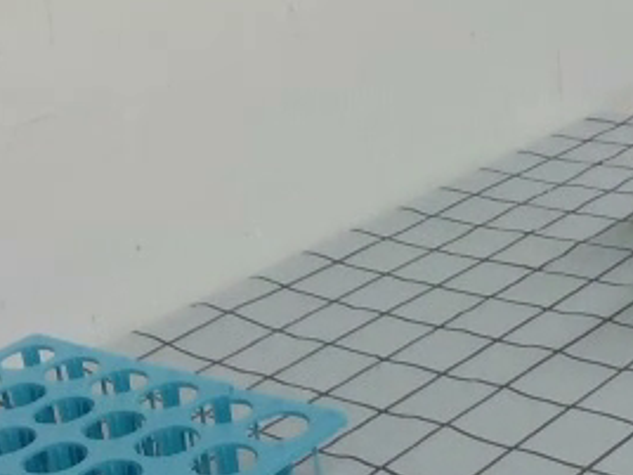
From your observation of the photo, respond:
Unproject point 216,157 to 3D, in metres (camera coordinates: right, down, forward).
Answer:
(-0.060, -0.048, 0.872)

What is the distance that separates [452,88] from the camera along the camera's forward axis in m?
1.035

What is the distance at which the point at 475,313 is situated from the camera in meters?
0.822

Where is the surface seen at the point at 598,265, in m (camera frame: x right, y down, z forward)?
(0.173, 0.017, 0.875)

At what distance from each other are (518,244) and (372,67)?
0.504 ft

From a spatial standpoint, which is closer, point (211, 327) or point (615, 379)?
point (615, 379)

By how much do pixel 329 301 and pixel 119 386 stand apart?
0.730ft

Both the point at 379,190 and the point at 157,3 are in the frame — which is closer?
the point at 157,3

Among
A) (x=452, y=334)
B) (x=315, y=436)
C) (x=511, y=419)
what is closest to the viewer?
(x=315, y=436)

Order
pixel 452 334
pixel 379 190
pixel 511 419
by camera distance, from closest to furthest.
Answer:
1. pixel 511 419
2. pixel 452 334
3. pixel 379 190

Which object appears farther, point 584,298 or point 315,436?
point 584,298

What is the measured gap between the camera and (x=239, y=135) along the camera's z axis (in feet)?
2.901

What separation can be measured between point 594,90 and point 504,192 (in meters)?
0.190

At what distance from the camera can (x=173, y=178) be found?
0.851 meters

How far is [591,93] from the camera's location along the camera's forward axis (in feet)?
3.855

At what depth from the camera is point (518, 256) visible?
0.904 meters

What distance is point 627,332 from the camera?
0.773 metres

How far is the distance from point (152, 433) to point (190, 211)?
10.98 inches

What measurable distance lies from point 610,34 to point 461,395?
54.5 cm

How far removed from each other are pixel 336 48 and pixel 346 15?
0.022 meters

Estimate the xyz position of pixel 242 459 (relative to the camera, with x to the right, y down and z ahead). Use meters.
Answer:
(-0.031, 0.091, 0.584)

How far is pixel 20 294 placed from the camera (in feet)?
2.566

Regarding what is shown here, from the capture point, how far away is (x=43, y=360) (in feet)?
2.367
